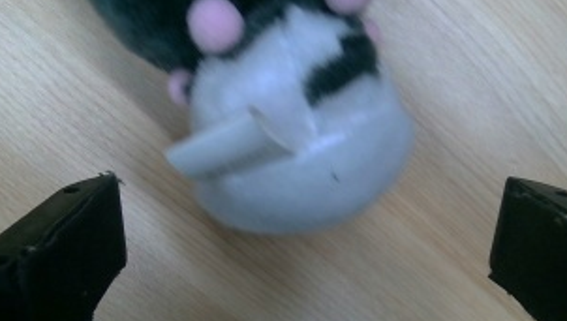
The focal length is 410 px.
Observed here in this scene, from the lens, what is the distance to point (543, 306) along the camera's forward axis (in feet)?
0.26

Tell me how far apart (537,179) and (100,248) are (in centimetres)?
13.6

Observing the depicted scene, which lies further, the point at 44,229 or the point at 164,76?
the point at 164,76

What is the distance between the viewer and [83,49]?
0.399ft

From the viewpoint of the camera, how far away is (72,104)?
123 millimetres

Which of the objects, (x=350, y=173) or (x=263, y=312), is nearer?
(x=350, y=173)

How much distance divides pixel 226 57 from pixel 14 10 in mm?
82

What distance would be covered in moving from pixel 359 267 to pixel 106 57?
10.5cm

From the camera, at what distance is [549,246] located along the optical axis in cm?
7.6

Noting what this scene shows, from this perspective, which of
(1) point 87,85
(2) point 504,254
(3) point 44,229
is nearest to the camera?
(3) point 44,229

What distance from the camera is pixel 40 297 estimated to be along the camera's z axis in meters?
0.06

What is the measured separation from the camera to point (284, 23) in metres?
0.08

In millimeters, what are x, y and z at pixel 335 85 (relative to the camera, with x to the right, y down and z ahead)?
(10, -14, 80)

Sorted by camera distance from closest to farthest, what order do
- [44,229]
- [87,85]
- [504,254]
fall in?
[44,229] < [504,254] < [87,85]

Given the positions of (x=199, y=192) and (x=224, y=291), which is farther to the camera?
(x=224, y=291)

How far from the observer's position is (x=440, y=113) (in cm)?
13.3

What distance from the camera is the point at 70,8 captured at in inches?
4.73

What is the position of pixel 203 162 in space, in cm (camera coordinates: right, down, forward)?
(-1.4, 0.0, 7.1)

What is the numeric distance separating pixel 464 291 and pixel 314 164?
96mm

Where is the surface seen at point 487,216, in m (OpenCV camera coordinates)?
(0.069, 0.019, 0.138)

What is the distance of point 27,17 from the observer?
4.70 inches
